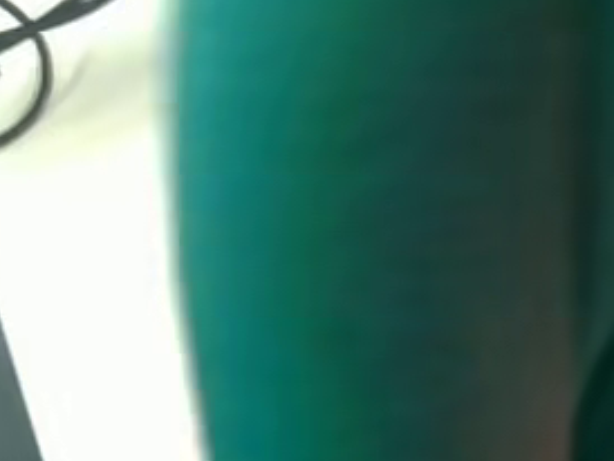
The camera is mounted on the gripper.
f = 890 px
In this picture, how far from the camera is the spot at pixel (45,175)?
It's 37.1 cm away.
Is the distance from the camera to the spot at pixel (119,242) smaller than the distance from the camera to the spot at pixel (426,374)? (Y/N)
N
What is the true 3D distance from the spot at pixel (45,175) to the spot at pixel (464,180)?
About 33.9 cm apart.
How far does the spot at pixel (200,90) lie from the point of view of this shot?
Roughly 5.8 cm from the viewpoint.
quick q: the spot at pixel (464,180) under 9 cm from the cam? (Y/N)
Y
what is distance of the spot at pixel (485,48) to the camera
I'd estimate 5.5 cm.
